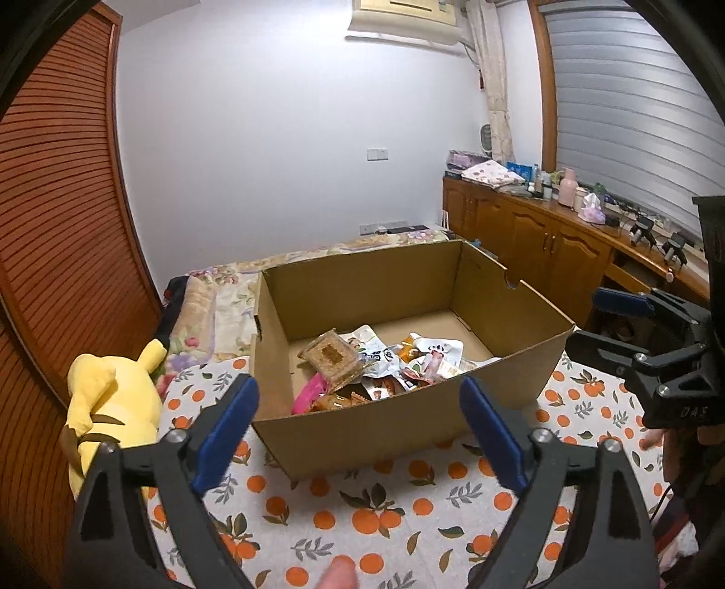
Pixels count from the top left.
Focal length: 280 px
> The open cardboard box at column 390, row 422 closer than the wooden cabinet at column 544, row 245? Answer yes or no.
yes
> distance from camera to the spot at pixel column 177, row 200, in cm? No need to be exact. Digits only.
157
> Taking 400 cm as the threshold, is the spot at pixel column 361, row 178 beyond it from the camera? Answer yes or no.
no
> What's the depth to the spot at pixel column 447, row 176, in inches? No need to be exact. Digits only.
79
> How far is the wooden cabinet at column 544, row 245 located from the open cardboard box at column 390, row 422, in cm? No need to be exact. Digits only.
154
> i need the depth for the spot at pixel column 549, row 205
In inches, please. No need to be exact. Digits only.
51
